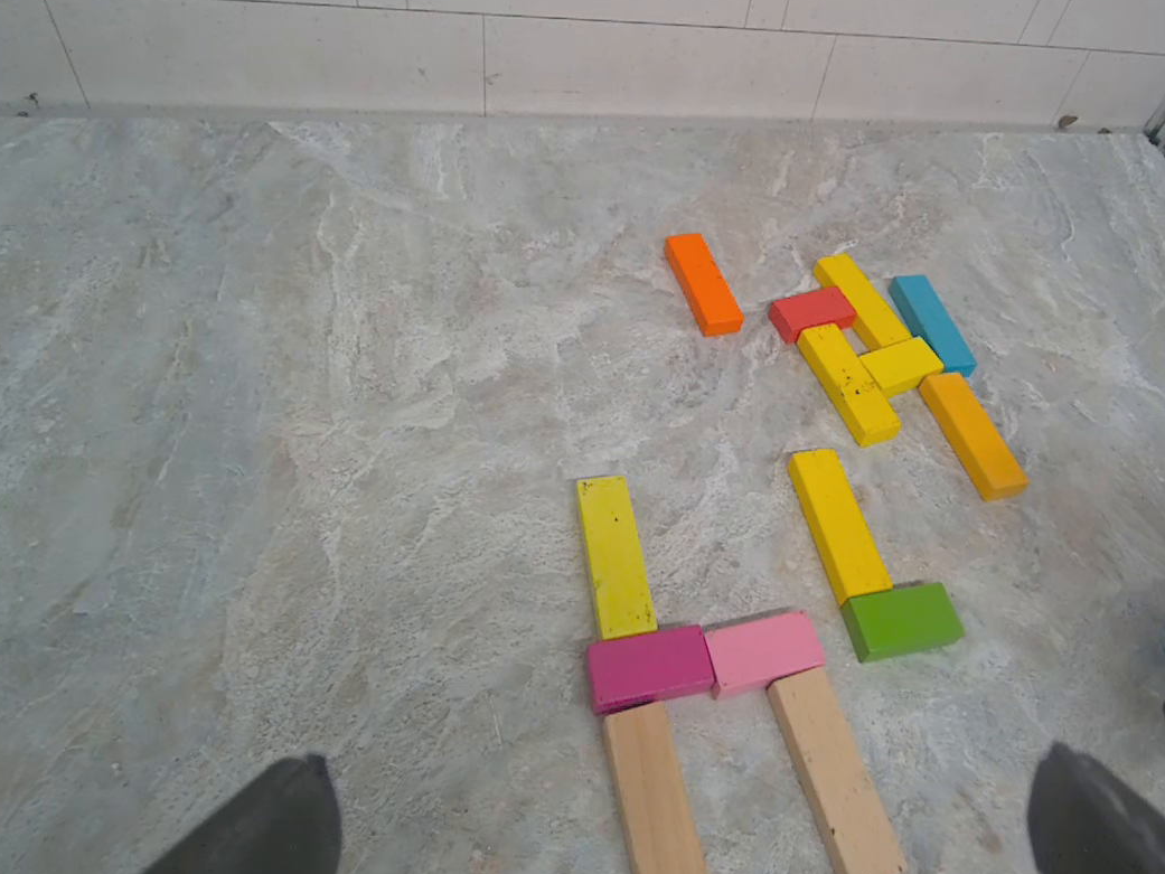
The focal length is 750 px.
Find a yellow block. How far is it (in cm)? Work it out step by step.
Position in the image: (848, 554)
Endpoints: (811, 452), (865, 594)
Size in pixels = √((865 - 811)² + (594 - 452)²) = 152 px
Real size ≈ 8.2 cm
Distance = focal length × real size / size in pixels = 750 × 8.2 / 152 = 40.5 cm
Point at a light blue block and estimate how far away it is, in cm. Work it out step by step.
Position in the image: (915, 298)
Endpoints: (902, 277), (960, 375)
Size in pixels = √((960 - 902)² + (375 - 277)²) = 114 px
Real size ≈ 8.6 cm
Distance = focal length × real size / size in pixels = 750 × 8.6 / 114 = 56.6 cm
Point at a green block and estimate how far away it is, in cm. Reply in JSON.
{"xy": [901, 619], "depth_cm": 39.7}
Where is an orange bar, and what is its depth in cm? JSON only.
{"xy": [714, 307], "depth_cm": 51.4}
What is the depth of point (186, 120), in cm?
55.0
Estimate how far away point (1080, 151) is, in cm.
76.4
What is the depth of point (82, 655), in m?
0.329
